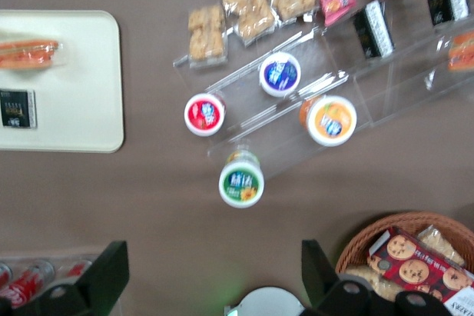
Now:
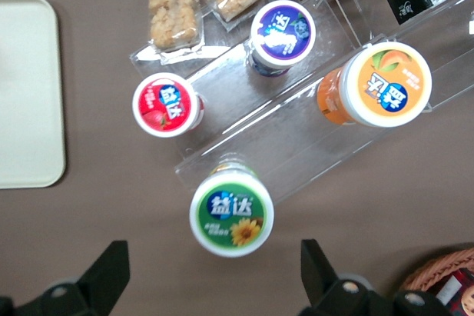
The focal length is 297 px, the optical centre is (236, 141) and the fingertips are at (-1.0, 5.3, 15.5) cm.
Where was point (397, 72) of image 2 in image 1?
[337, 114]
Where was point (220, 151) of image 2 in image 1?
[235, 142]
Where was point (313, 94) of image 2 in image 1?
[297, 111]
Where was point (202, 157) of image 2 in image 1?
[224, 144]
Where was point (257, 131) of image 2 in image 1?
[260, 130]
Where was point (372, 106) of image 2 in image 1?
[322, 132]
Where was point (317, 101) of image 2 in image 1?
[299, 116]
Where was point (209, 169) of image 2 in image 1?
[228, 153]
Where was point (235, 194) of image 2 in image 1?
[244, 173]
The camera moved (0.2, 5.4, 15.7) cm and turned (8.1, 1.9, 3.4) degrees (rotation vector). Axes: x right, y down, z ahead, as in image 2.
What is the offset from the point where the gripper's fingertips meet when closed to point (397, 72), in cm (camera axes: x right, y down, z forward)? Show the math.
In image 1: (337, 114)
Lens distortion: small
With the camera's turn undone = (337, 114) rotated by (-8.1, -1.9, -3.4) degrees = (325, 151)
Shift in y = 151 - 72 = 79 px
Pixels from centre = 151 - 141 = 10 px
Depth = (focal length * move down - pixels from centre * move ahead) / shift = (297 * 5.4 - 10 * 15.7) / 79 = (1603.8 - 157) / 79 = 1446.8 / 79 = 18.3 cm
Right of the camera = (x - centre x) * depth / focal length = (397 - 236) * 18.3 / 297 = 9.9 cm
Down from the camera = (y - centre y) * depth / focal length = (72 - 141) * 18.3 / 297 = -4.3 cm
Offset = (right, down, depth) - fingertips = (9.9, -4.3, 18.3) - (-1.0, 5.3, 15.5) = (10.9, -9.6, 2.8) cm
Between the fingers? no
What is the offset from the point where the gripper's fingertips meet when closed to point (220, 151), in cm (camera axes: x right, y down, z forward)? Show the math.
In image 1: (235, 142)
Lens distortion: small
With the camera's turn undone = (235, 142) rotated by (-8.1, -1.9, -3.4) degrees = (226, 185)
Shift in y = 185 - 151 = 34 px
Pixels from centre = 185 - 141 = 44 px
Depth = (focal length * move down - pixels from centre * move ahead) / shift = (297 * 5.4 - 44 * 15.7) / 34 = (1603.8 - 690.8) / 34 = 913 / 34 = 26.9 cm
Right of the camera = (x - centre x) * depth / focal length = (220 - 236) * 26.9 / 297 = -1.4 cm
Down from the camera = (y - centre y) * depth / focal length = (151 - 141) * 26.9 / 297 = 0.9 cm
Offset = (right, down, depth) - fingertips = (-1.4, 0.9, 26.9) - (-1.0, 5.3, 15.5) = (-0.4, -4.4, 11.4) cm
Between the fingers? no
